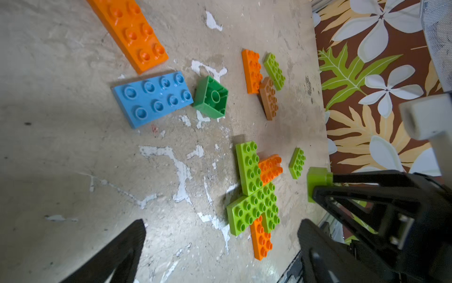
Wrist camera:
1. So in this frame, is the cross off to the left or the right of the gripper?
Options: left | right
right
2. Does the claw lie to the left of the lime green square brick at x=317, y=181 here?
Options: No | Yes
Yes
